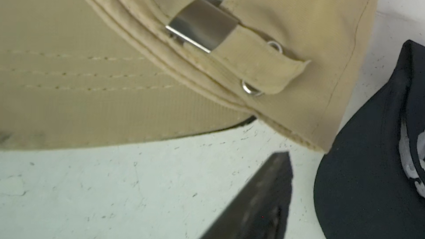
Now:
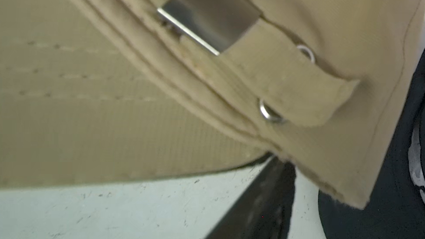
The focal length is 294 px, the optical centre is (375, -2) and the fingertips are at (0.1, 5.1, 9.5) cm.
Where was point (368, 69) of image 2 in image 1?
[323, 53]
